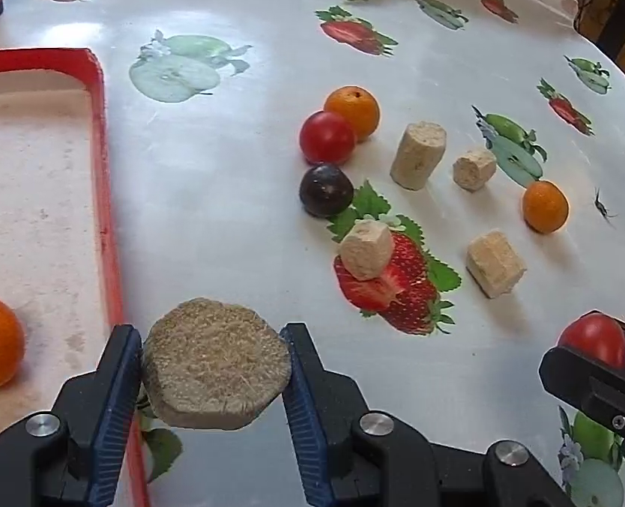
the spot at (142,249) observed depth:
7.8 inches
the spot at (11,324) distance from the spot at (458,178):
10.5 inches
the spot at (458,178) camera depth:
11.6 inches
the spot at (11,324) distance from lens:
5.2 inches
